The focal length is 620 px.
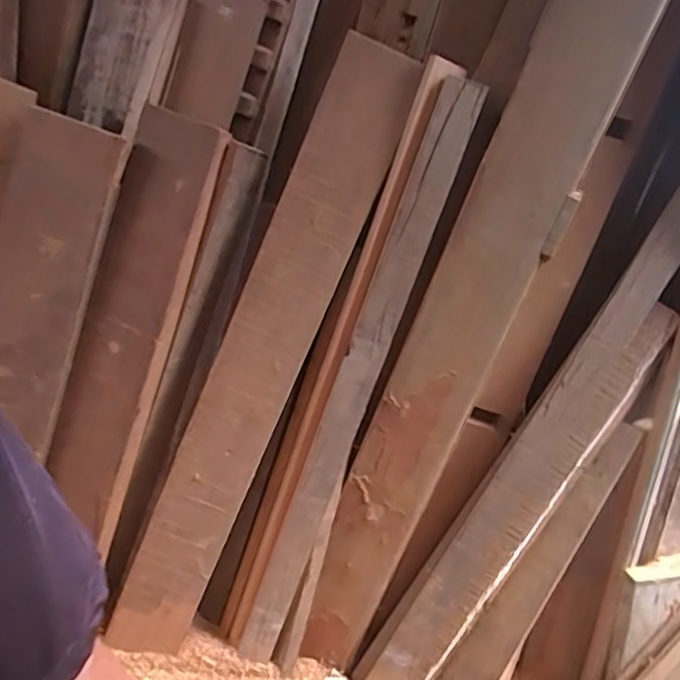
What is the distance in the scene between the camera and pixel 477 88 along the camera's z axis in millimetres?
740

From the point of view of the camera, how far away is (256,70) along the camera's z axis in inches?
30.80

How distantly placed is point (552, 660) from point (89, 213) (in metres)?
1.006

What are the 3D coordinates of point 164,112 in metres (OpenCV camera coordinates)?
(-0.218, -0.283, 0.769)

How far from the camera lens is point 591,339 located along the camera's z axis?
0.848 meters

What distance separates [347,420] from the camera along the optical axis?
0.855 m

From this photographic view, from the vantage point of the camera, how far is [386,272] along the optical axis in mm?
802

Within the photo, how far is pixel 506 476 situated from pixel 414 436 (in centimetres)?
15.1

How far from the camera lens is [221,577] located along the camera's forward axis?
95.9 centimetres

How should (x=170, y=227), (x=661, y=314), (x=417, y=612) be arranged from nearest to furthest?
(x=170, y=227) < (x=661, y=314) < (x=417, y=612)

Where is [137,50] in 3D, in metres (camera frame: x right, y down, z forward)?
(-0.276, -0.396, 0.847)

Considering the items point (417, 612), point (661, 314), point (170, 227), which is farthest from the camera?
point (417, 612)

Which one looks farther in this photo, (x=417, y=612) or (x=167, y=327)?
(x=417, y=612)

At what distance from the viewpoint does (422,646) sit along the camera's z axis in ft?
3.128

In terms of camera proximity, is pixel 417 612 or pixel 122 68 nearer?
pixel 122 68

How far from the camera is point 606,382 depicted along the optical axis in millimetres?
859

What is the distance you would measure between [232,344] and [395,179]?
30.0 centimetres

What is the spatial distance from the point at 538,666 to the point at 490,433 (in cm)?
45.0

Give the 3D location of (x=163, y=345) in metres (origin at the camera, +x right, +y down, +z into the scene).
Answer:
(-0.231, 0.007, 0.810)

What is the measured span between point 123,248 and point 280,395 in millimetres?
276

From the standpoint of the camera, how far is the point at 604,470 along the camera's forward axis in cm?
89.6

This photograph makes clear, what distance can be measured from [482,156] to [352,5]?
0.274m

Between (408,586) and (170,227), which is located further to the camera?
(408,586)
